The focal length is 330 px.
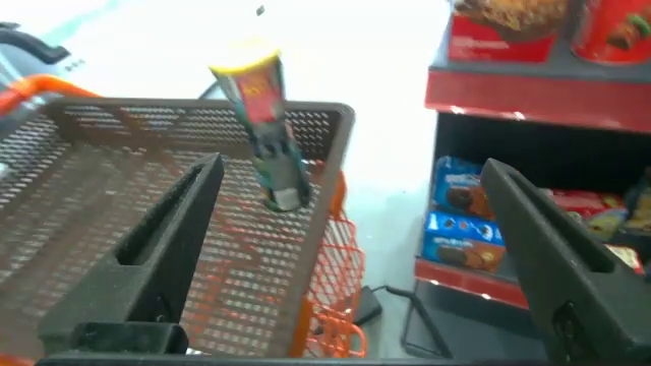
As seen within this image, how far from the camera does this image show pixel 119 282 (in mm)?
72

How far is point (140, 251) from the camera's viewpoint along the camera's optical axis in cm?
8.4

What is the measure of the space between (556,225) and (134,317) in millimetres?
108

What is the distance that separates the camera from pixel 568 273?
0.080 meters

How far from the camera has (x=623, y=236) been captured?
58.3 centimetres

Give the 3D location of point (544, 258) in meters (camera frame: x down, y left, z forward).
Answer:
(0.020, -0.059, 0.089)

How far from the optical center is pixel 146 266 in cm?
7.7

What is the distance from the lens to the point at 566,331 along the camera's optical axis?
81mm

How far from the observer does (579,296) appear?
7.6 centimetres

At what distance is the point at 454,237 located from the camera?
550 millimetres

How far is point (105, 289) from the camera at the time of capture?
0.071 metres

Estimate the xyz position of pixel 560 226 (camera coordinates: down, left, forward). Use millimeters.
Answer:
(11, -65, 92)

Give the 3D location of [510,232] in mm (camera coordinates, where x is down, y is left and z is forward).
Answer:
(15, -59, 106)
